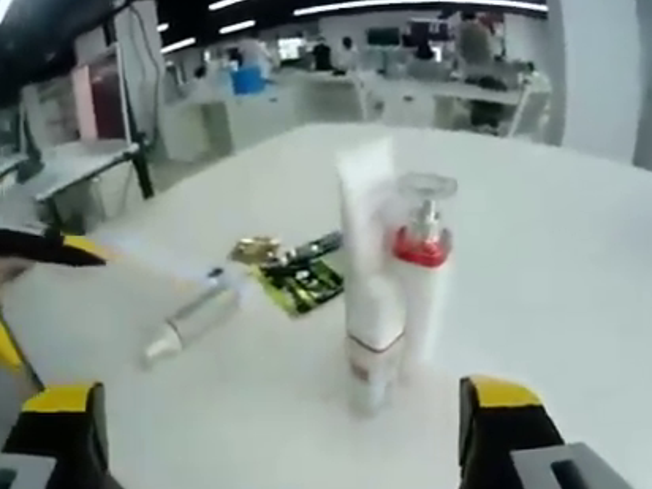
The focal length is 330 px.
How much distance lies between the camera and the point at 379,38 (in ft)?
13.284

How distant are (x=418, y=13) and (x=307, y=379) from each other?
4.849m

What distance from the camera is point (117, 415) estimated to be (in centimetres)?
23.6

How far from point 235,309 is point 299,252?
0.131 m

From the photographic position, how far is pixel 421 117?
224.1cm

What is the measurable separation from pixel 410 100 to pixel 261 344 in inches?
91.26

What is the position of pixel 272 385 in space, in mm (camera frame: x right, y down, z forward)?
(-44, 125, 276)

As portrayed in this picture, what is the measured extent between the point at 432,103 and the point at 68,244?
7.802 ft

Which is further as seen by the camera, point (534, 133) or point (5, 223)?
point (534, 133)

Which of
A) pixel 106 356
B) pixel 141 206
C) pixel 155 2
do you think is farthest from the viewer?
pixel 155 2

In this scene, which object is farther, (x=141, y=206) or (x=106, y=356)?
(x=141, y=206)

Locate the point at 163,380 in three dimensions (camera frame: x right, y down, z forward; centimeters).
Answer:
(-15.2, 13.3, 27.6)

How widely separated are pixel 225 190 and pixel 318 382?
53.7cm

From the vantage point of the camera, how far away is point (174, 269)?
0.446 metres

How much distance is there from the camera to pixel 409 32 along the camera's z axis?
3860 millimetres

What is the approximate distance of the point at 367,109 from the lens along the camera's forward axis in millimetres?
2027

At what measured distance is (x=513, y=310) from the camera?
0.325 meters

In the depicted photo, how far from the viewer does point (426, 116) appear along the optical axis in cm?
221.7

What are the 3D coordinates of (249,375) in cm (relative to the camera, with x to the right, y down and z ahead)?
(-6.7, 12.1, 28.5)

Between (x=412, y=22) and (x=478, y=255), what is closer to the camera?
(x=478, y=255)

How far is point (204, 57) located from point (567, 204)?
524.1 cm

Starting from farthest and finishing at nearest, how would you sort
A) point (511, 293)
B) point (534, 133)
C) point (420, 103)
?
1. point (420, 103)
2. point (534, 133)
3. point (511, 293)

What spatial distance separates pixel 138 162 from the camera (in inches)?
31.77
